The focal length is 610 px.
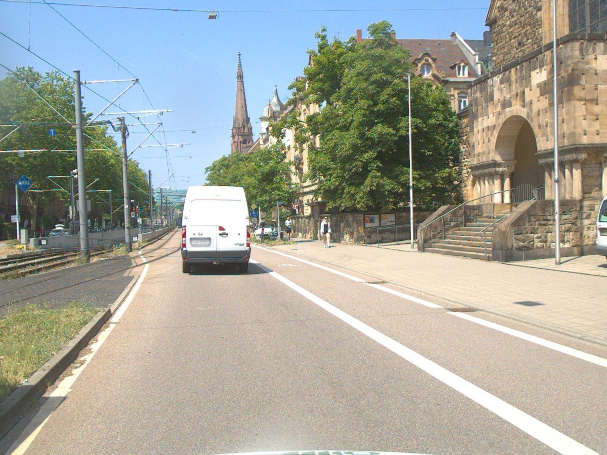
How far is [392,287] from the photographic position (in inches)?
556

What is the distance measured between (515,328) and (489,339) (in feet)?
3.15

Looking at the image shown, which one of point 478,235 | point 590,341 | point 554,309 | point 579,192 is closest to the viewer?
point 590,341

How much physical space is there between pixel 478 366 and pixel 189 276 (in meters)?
11.2

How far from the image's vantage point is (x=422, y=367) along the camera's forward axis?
6.51 m

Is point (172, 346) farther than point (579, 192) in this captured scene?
No

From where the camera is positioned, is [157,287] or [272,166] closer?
[157,287]

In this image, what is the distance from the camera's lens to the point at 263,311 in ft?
34.0

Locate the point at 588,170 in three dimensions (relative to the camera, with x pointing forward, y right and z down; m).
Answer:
(20.32, 9.41, -1.80)

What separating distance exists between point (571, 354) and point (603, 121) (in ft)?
50.1

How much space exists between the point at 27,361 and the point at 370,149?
28692mm

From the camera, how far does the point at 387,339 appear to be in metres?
7.93

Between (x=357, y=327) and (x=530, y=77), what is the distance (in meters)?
16.4

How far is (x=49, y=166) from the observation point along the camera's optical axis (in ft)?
243

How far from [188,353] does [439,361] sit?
2878mm

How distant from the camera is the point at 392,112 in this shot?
112 feet

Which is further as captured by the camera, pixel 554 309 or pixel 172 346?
pixel 554 309

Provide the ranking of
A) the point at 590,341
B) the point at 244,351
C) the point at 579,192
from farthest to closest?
the point at 579,192
the point at 590,341
the point at 244,351

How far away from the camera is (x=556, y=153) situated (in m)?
17.6

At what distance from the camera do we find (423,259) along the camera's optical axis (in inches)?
809

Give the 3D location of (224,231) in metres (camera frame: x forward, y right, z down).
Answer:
(17.32, -2.25, 0.12)

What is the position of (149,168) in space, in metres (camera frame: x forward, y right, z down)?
(65.22, -16.43, -6.00)

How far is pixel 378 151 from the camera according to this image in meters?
34.5
